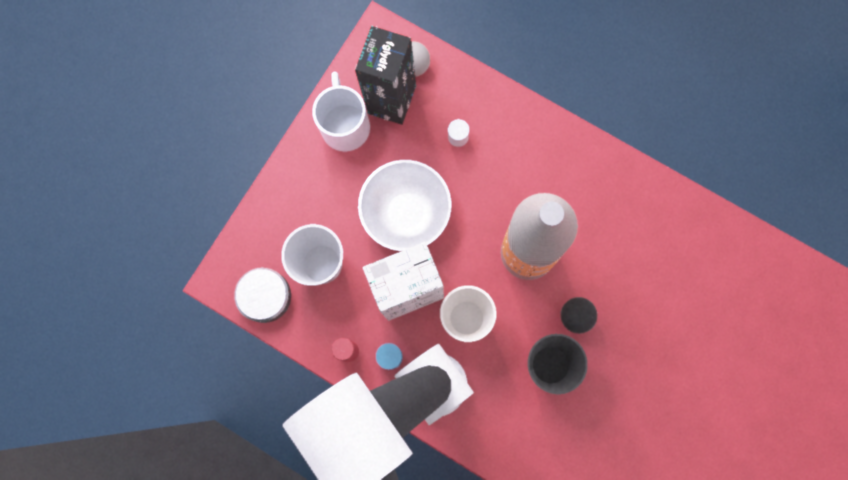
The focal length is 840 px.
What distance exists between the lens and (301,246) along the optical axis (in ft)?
4.328

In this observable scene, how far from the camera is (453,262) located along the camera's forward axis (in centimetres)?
135.1

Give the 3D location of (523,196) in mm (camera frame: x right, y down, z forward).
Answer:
(161, -71, 1366)

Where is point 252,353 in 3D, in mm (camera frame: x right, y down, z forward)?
(-431, 286, 2119)

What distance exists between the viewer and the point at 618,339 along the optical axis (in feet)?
4.340

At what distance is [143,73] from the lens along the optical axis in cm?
225.6

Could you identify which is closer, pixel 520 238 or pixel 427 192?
pixel 520 238

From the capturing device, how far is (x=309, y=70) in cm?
224.4

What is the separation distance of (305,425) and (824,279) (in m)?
0.992

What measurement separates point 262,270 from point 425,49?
441 mm

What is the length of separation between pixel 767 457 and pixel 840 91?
50.67 inches

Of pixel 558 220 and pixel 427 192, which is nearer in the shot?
pixel 558 220

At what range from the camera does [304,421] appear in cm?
65.7

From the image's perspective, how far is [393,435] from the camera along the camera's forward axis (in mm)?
672

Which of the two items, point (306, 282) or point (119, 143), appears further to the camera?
point (119, 143)

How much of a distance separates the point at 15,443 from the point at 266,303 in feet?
3.850

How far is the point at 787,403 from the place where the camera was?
4.262 ft

